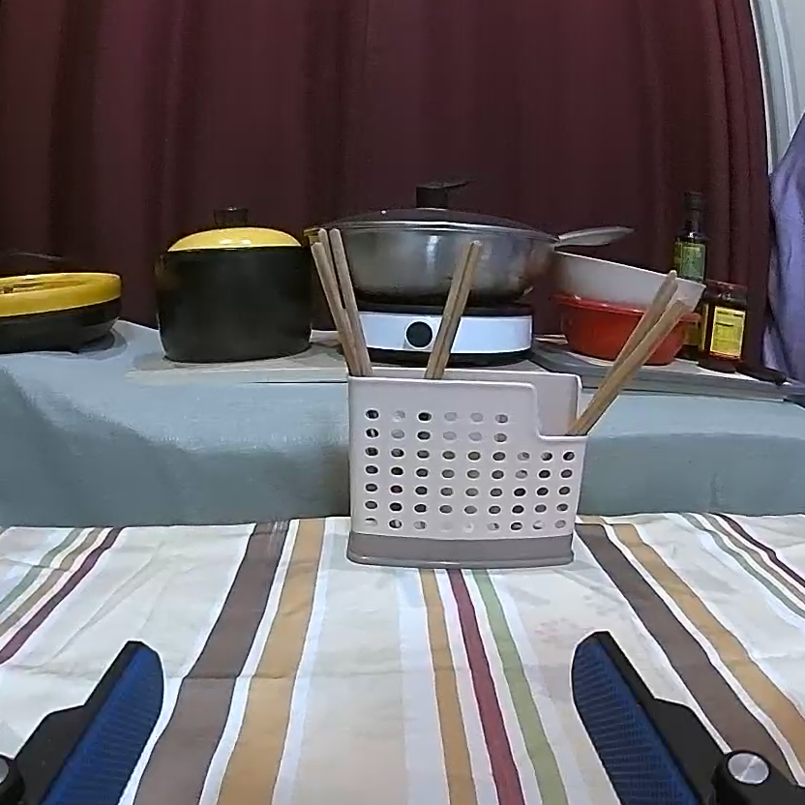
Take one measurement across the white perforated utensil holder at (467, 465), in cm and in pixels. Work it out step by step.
Physical size ≈ 18.3 cm
Edge pixels: (349, 468), (582, 468)
Size in the image = 582 - 349 = 233 px
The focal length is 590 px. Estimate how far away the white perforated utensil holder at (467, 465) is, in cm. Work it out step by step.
Distance = focal length · physical size / size in the image = 590 · 18.3 / 233 = 46.3 cm
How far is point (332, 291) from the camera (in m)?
0.392
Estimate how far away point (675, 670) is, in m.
0.319
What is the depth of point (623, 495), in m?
0.616
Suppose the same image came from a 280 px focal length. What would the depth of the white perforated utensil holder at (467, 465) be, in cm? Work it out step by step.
Distance = focal length · physical size / size in the image = 280 · 18.3 / 233 = 22.0 cm
